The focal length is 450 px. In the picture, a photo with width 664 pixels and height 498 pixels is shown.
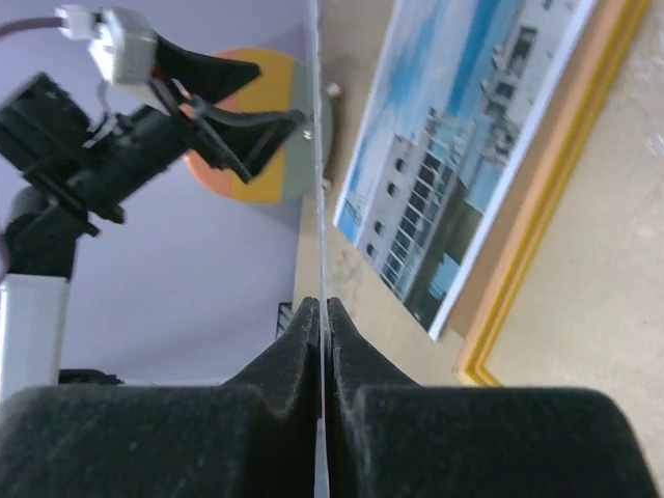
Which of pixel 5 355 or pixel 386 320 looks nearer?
pixel 5 355

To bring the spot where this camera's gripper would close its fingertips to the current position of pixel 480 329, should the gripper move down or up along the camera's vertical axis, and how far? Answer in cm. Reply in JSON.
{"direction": "down", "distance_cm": 6.7}

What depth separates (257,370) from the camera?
3.28 inches

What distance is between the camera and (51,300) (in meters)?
0.420

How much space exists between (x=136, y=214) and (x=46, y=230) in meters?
0.411

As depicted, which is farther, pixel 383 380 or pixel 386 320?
pixel 386 320

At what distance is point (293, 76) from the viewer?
684 mm

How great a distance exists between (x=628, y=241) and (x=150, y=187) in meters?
0.700

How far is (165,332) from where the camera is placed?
2.822 feet

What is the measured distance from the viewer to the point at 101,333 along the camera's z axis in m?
0.804

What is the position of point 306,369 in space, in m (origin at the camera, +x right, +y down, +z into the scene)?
(-0.005, 0.023, 0.085)

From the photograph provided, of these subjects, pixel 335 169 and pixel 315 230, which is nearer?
pixel 335 169

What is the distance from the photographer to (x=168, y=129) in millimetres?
391

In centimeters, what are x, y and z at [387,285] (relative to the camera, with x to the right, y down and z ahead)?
(7.7, 5.2, 63.2)

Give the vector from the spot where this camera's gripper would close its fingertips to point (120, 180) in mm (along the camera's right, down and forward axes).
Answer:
(-185, -79, 248)

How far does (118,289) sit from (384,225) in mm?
495

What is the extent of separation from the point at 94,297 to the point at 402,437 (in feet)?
2.844

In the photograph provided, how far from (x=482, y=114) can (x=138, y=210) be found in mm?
585

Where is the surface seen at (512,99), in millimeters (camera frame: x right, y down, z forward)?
(178, -149, 449)

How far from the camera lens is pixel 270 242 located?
2.996ft

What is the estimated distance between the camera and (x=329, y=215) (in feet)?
2.593

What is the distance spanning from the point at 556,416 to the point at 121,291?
0.869 meters

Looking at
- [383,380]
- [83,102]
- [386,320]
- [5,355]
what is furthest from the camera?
[83,102]

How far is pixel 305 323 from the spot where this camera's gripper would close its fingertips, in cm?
3.7

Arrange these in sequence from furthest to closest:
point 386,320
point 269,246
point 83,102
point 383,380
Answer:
point 269,246
point 83,102
point 386,320
point 383,380

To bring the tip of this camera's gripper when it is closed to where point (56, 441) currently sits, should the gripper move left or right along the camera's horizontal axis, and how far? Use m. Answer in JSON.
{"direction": "left", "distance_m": 0.016}

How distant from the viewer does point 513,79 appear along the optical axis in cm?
45.0
